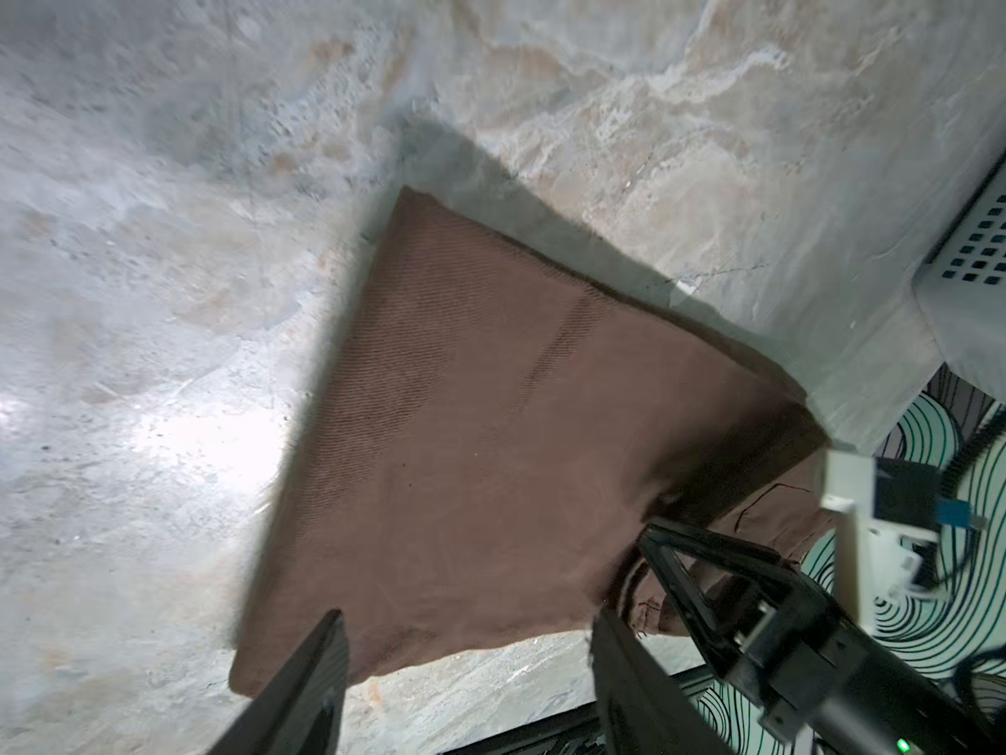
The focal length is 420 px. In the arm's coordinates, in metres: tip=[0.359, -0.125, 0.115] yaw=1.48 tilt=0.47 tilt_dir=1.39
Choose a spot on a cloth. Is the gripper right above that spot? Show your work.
Cloth: pixel (522, 404)
Where the gripper would land: (361, 422)
Error right in the picture ≈ 0.075 m
Error up in the picture ≈ -0.013 m (measured in the arm's xy plane; from this camera angle, the point appears above the landing spot)
Picture right, in the arm's axes = (cos(yaw), sin(yaw)) = (cos(1.48), sin(1.48)) = (0.091, 0.996)
Picture up, in the arm's axes = (-sin(yaw), cos(yaw)) = (-0.996, 0.091)
Move = error right × picture right + error up × picture up = 0.075 × (0.091, 0.996) + (-0.013) × (-0.996, 0.091) = (0.020, 0.074) m
Target = tip + move = (0.359, -0.125) + (0.020, 0.074) = (0.379, -0.051) m
Length of the move = √(0.020² + 0.074²) = 0.077 m
Lined up (within 0.02 m)? 0.077 ≥ 0.02, so no
